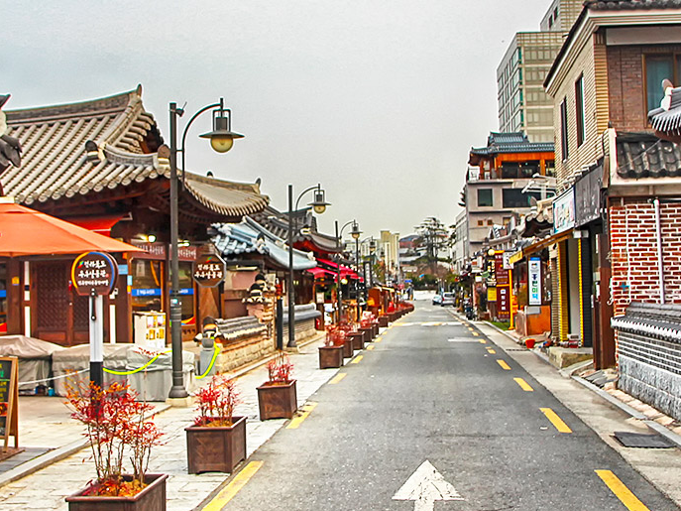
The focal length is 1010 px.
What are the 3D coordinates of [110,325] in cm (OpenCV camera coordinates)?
(-478, 146, 2092)

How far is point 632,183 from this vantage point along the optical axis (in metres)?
22.2

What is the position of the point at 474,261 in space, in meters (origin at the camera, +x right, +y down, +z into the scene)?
(9.32, 0.40, 71.14)

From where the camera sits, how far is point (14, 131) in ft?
82.4

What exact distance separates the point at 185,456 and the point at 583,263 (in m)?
19.2

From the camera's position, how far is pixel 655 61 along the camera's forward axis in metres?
26.6

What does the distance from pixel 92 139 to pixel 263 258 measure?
14291mm

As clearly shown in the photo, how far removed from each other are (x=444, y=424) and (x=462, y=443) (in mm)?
1880

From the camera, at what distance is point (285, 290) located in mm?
53109

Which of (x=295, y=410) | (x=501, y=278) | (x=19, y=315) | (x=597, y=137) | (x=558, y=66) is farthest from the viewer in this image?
(x=501, y=278)

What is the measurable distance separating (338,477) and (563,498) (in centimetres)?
243

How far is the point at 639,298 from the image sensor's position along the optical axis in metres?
22.5

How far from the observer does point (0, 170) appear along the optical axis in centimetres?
1164

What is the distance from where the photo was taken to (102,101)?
25.6m

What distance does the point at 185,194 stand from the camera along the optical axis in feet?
76.0

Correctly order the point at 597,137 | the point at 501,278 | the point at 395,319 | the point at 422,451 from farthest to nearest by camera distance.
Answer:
the point at 395,319, the point at 501,278, the point at 597,137, the point at 422,451

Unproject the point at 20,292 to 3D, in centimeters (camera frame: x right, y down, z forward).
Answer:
(-644, 74, 2017)

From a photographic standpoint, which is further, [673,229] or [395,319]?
[395,319]

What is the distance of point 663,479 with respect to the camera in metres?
10.5

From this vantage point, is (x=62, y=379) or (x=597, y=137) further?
(x=597, y=137)

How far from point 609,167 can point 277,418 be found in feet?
34.2

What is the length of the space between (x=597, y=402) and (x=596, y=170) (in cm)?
701

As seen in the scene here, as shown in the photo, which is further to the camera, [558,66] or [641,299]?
[558,66]
